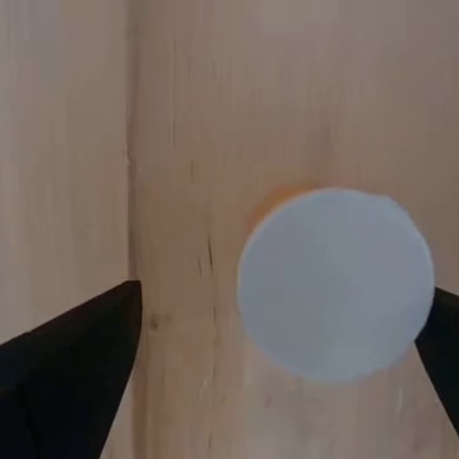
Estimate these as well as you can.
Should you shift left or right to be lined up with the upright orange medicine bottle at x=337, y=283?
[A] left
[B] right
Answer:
B
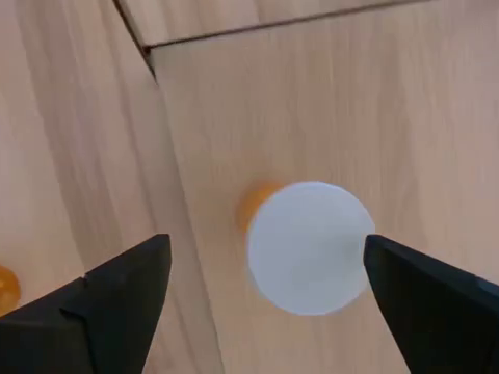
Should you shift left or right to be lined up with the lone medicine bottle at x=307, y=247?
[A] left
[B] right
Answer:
B
